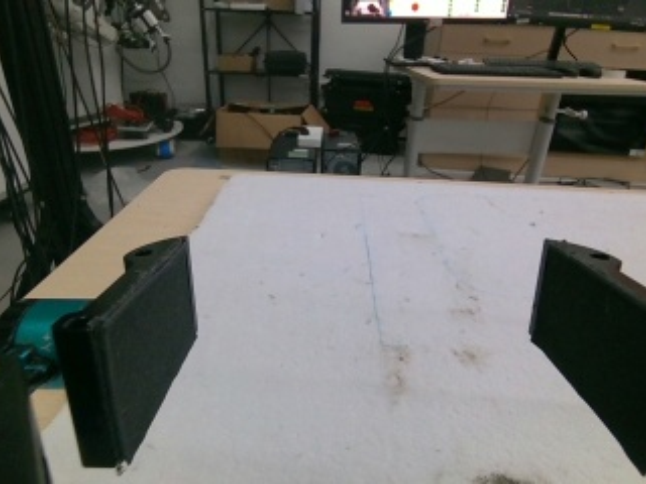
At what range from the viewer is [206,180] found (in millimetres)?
486

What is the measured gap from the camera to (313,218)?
1.211 ft

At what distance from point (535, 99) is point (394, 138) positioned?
0.82 metres

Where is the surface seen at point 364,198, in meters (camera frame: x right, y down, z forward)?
(0.039, -0.041, 0.414)

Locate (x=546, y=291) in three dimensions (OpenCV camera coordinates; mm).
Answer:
(52, 11, 101)

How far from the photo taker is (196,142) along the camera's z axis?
306.2 centimetres

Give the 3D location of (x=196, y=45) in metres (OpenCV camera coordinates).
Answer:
(-0.876, -1.367, 3.027)

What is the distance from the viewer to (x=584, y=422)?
0.611 ft

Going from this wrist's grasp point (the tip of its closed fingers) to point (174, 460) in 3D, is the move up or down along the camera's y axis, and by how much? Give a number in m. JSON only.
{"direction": "down", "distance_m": 0.075}

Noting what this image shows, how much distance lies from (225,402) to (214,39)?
3.37m

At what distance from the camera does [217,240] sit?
0.33 m

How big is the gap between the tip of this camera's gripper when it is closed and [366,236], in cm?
22.9

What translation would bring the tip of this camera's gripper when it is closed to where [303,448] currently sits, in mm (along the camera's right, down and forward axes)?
(-17, 73, 57)

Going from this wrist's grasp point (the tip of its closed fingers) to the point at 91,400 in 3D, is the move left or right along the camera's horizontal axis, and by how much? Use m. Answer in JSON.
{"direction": "left", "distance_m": 0.044}

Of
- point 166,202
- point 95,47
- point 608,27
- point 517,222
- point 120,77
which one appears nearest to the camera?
point 517,222

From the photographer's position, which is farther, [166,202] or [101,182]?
[101,182]

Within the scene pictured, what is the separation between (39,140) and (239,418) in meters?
1.12

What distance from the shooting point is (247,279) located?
0.28 metres

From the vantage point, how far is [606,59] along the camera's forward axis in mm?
2385

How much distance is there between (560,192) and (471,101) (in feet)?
7.33

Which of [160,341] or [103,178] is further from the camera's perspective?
[103,178]

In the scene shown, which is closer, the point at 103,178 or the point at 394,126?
the point at 103,178

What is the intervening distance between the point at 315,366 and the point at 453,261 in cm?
14.5

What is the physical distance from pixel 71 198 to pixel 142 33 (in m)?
1.91

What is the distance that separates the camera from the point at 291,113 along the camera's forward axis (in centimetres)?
262.6

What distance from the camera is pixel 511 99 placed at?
240.9cm

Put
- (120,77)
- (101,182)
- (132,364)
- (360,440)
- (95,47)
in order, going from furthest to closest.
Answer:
(120,77), (95,47), (101,182), (360,440), (132,364)
